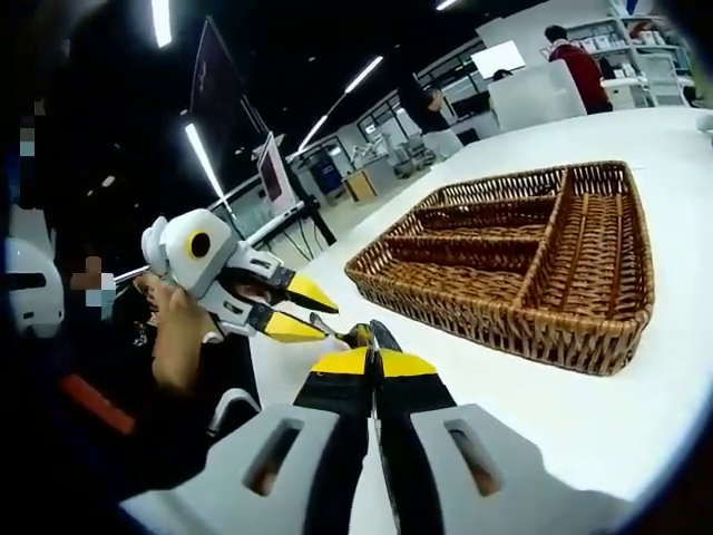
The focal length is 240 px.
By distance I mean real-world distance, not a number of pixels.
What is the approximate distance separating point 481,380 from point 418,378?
0.338 ft

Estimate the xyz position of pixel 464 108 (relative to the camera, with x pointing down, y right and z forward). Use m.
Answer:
(-2.803, 1.895, 3.828)

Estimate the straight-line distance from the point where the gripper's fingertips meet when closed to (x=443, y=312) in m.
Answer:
0.081

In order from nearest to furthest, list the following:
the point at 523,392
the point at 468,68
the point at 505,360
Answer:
the point at 523,392, the point at 505,360, the point at 468,68

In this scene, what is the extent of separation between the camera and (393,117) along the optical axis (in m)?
5.011

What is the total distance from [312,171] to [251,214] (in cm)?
179.1

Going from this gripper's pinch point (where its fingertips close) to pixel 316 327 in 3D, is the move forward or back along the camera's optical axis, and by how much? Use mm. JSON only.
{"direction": "forward", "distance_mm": 55}

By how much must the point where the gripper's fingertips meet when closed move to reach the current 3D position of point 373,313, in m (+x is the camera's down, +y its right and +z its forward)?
(0.027, -0.005, 0.167)

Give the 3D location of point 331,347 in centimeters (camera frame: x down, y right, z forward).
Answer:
(12.2, -4.7, 27.5)

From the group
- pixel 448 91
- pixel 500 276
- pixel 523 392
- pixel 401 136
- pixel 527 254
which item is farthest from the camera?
pixel 401 136

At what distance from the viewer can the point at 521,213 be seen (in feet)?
0.802

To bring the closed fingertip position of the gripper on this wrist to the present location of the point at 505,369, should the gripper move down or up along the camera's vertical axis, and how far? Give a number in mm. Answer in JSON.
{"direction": "down", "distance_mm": 33}

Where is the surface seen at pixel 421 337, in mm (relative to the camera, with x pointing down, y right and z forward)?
(86, 52, 216)

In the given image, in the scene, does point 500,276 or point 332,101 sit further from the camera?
point 332,101

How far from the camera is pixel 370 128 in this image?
5317 mm

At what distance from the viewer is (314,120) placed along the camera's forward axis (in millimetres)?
4681

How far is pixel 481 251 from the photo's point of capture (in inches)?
8.94

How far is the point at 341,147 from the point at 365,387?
5842mm

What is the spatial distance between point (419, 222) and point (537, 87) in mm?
911

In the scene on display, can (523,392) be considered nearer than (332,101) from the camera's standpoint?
Yes

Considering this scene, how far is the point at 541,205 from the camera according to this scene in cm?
21.4

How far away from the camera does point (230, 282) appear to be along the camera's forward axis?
0.702 feet

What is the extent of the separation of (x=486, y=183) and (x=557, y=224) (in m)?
0.190

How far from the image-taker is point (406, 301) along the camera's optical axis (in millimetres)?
235

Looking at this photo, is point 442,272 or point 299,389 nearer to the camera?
point 299,389

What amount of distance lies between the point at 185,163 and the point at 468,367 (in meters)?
4.408

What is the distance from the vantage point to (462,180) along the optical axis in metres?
0.571
